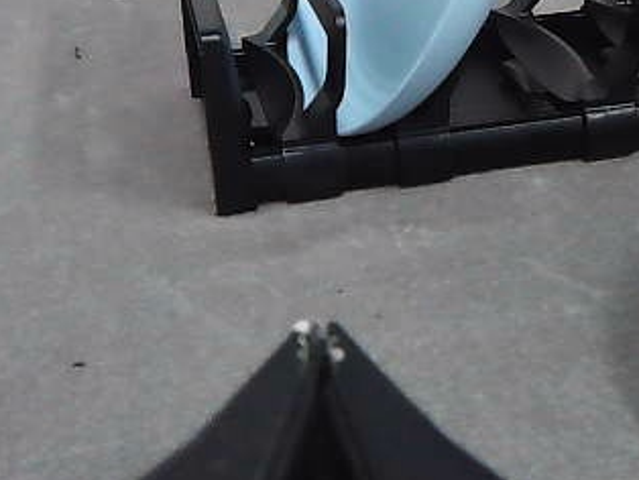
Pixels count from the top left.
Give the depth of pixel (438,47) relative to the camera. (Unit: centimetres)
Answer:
Around 32.0 cm.
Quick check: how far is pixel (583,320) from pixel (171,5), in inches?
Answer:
Around 13.0 in.
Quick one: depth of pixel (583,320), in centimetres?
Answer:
Around 31.5 cm.
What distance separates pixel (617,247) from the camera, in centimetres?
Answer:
Around 34.5 cm.
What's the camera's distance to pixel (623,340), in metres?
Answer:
Around 0.307 m.
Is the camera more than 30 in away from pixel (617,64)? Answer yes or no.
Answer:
No.
